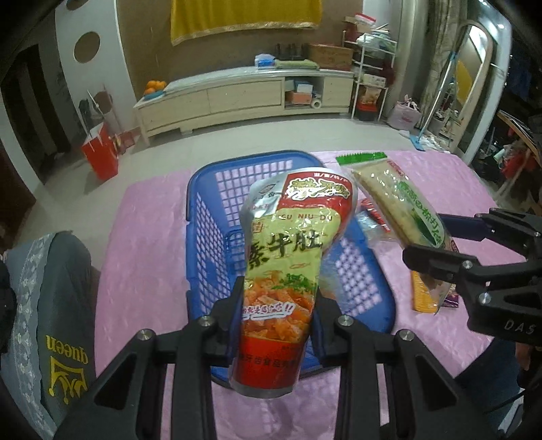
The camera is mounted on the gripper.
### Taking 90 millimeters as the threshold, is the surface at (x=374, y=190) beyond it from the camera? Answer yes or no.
Yes.

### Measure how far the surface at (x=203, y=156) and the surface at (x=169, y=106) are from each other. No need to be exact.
511 millimeters.

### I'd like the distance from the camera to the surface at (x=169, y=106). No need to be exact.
1155 millimeters.

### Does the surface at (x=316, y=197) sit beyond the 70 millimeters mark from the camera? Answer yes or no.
Yes.

